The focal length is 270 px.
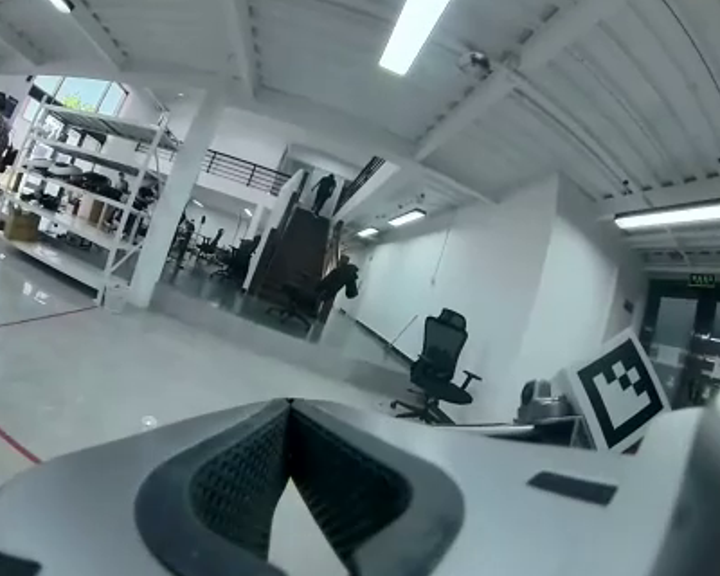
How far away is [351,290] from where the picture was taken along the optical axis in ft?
12.155

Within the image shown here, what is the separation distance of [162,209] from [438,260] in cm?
389.4

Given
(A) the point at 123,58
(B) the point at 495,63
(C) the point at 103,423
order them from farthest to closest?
(A) the point at 123,58, (B) the point at 495,63, (C) the point at 103,423

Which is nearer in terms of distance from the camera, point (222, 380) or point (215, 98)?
point (222, 380)

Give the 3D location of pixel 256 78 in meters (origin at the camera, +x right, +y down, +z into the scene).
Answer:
(-0.977, -2.253, 2.263)

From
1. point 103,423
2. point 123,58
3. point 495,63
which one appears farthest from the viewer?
point 123,58

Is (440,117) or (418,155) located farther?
(418,155)

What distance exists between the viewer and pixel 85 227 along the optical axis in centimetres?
196.3

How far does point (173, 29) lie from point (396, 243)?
4.927 m

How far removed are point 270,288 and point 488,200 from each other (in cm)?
378.1

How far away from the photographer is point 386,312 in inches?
213.10

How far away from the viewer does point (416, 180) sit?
154.19 inches

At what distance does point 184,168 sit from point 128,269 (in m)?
1.646

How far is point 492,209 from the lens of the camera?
346.0 cm

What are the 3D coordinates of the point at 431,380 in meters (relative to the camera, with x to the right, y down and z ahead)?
(0.681, 0.858, 2.549)

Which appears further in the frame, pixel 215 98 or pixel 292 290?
pixel 292 290

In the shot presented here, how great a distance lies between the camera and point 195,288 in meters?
3.003

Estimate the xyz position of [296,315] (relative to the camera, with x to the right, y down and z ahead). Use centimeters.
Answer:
(-87.8, 40.0, 371.1)

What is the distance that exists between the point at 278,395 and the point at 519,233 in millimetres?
2938

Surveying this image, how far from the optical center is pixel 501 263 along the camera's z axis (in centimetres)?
306.2

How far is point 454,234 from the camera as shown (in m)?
4.133

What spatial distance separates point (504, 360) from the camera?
2.571 metres

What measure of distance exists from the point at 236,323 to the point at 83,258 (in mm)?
2035
